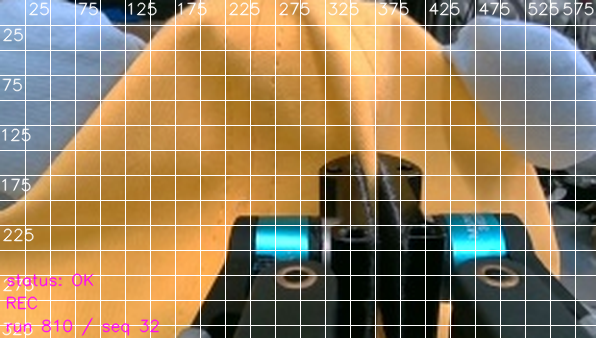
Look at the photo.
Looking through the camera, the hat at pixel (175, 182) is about 150 millimetres away.
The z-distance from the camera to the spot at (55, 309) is 139 millimetres.
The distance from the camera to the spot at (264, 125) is 147 millimetres.
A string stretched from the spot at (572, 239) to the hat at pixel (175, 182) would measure 2819 millimetres.
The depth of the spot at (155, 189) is 148 millimetres.
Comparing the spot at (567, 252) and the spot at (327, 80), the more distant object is the spot at (567, 252).
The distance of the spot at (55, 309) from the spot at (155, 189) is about 43 millimetres.
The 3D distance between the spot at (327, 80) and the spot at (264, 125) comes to 23 millimetres.
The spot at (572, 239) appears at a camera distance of 2524 millimetres.
